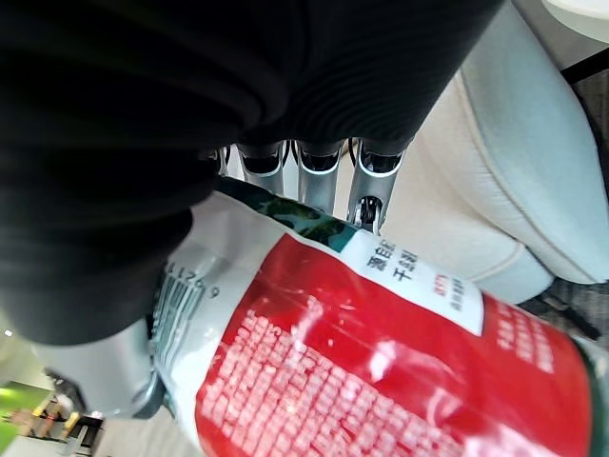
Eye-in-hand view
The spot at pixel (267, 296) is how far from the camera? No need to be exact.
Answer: 7cm
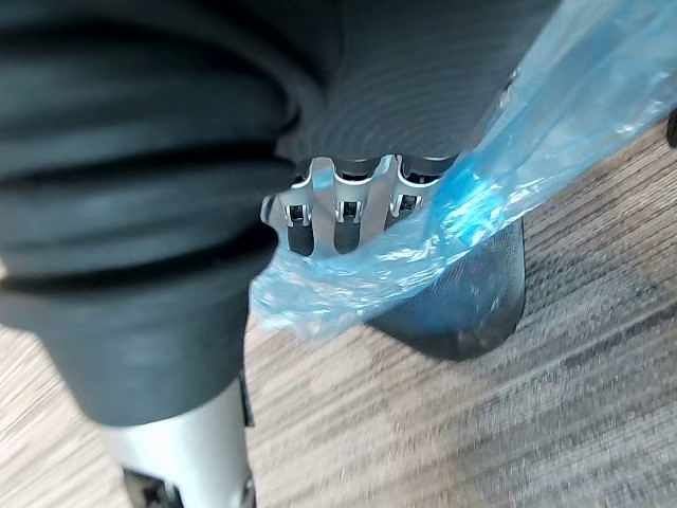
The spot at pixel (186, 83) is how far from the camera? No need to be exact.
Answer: 5cm
